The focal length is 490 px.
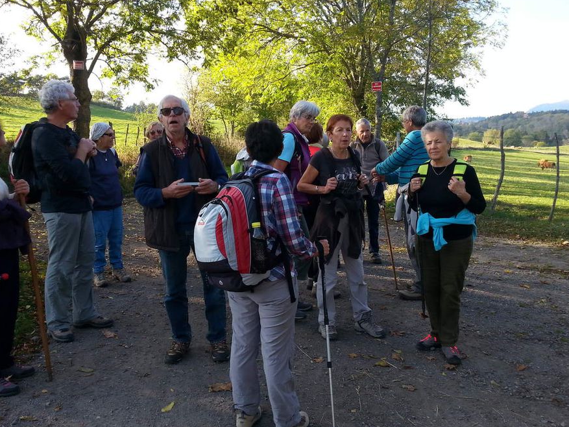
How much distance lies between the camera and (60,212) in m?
4.56

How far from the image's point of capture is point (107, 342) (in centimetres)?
482

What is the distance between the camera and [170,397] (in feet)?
12.5

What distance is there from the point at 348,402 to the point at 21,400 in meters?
2.51

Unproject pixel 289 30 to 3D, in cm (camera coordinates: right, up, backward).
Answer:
(18, 716, -1919)

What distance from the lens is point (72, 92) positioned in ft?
14.5

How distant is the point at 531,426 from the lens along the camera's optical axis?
134 inches

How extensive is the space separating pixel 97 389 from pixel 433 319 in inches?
118

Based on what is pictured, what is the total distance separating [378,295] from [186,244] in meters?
3.05

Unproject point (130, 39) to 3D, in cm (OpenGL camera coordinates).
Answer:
(-422, 478, -1347)

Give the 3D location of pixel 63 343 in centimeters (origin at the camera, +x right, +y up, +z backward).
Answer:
(-214, -126, -475)

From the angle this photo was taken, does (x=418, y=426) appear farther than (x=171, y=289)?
No

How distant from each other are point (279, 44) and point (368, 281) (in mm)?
15144

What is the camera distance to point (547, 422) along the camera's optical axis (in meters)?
3.45

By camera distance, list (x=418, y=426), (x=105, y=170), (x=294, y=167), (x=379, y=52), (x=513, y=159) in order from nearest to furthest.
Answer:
(x=418, y=426)
(x=294, y=167)
(x=105, y=170)
(x=379, y=52)
(x=513, y=159)

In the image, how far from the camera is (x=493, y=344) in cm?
484

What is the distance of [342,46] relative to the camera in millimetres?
16560

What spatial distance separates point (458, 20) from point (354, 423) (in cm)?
1844

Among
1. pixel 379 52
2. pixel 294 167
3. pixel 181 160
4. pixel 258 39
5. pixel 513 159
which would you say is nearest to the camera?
pixel 181 160

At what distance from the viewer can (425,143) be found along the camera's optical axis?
4.26 meters

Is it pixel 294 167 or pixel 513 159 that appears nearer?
pixel 294 167

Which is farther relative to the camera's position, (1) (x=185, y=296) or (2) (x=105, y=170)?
(2) (x=105, y=170)

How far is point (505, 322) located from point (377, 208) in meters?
3.08
